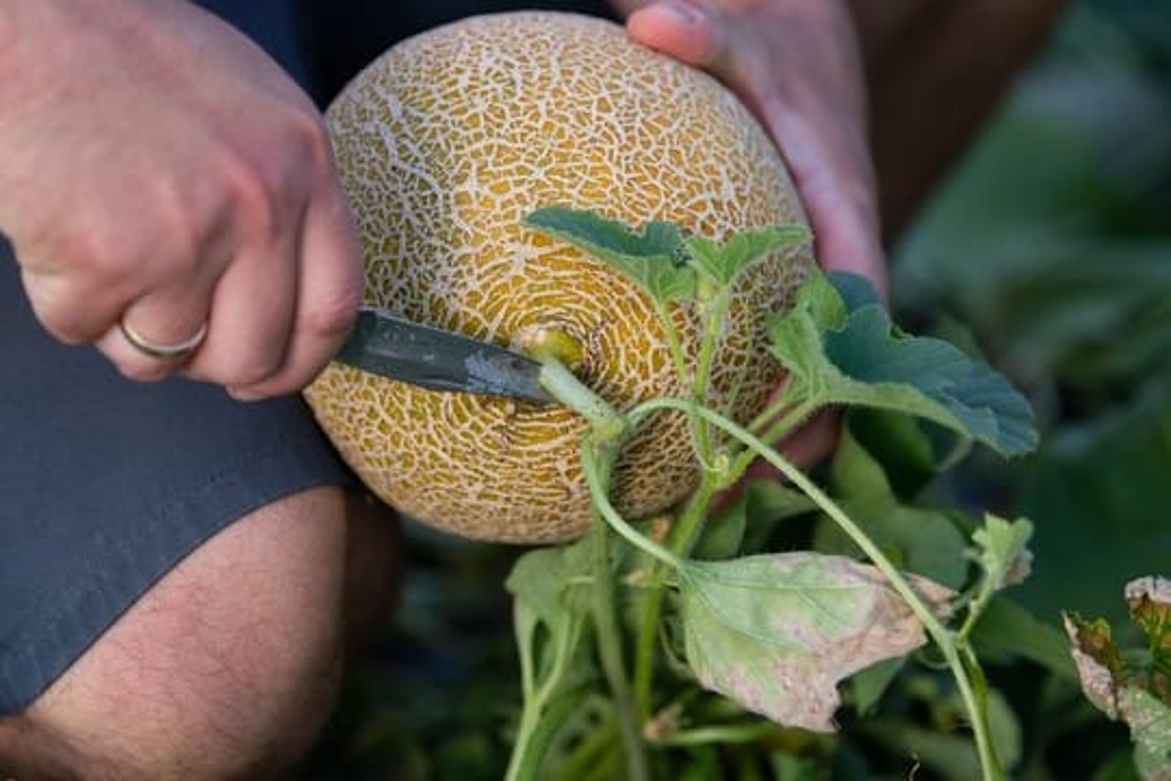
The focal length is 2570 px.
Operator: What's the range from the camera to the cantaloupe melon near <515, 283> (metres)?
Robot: Somewhere near 0.797 meters.
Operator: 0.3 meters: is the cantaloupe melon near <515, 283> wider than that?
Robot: No.
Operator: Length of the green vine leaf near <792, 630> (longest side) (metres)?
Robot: I'd guess 0.077 meters.
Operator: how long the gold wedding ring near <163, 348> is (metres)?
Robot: 0.021 meters.
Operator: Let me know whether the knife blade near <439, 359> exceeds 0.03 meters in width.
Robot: No.
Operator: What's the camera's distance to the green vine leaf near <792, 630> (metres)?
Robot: About 0.735 meters.
